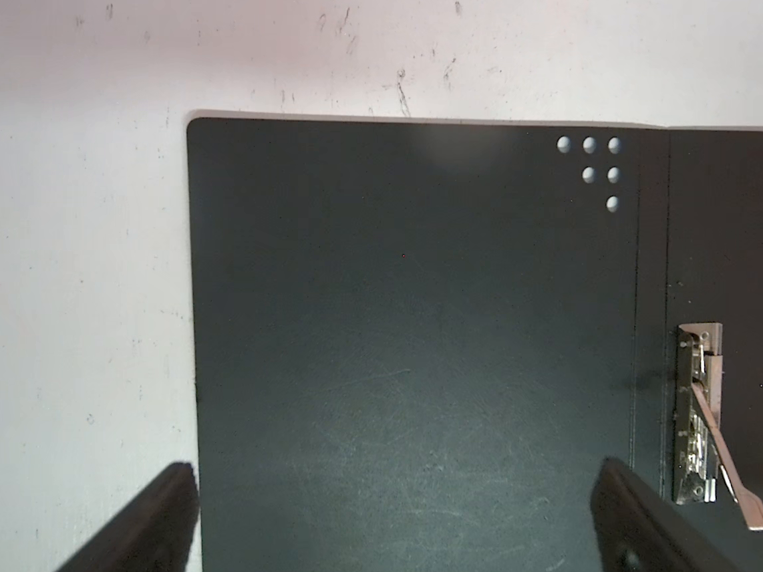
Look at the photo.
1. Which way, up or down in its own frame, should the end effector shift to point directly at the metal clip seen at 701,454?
Down
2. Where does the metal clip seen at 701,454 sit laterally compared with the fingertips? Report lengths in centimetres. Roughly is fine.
19 centimetres to the right
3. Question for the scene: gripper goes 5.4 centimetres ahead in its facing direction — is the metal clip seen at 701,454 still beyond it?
Yes
